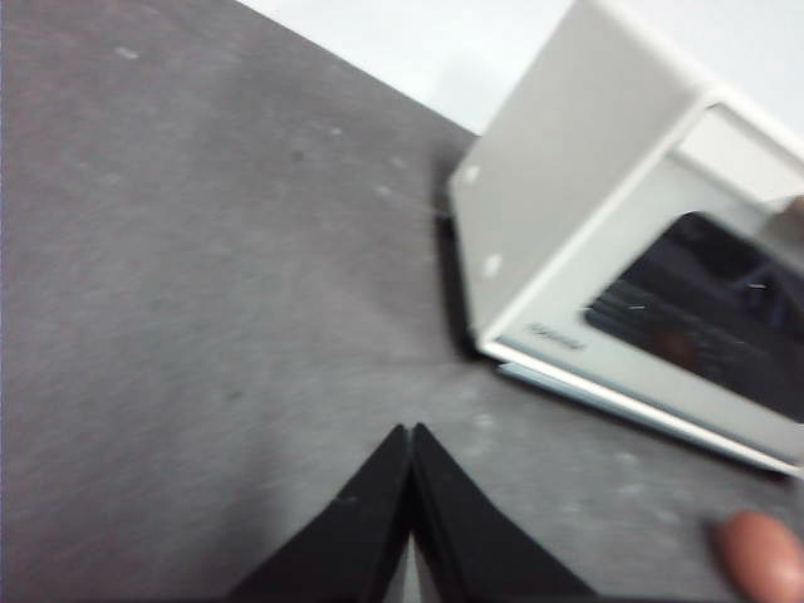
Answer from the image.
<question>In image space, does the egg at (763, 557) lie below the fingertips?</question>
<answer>Yes.</answer>
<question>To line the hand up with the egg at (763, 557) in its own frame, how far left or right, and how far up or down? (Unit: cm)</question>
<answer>It's 21.4 cm right and 19.8 cm down.</answer>
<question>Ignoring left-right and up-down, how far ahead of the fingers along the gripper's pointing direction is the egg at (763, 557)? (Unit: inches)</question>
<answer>Roughly 6.6 in.</answer>
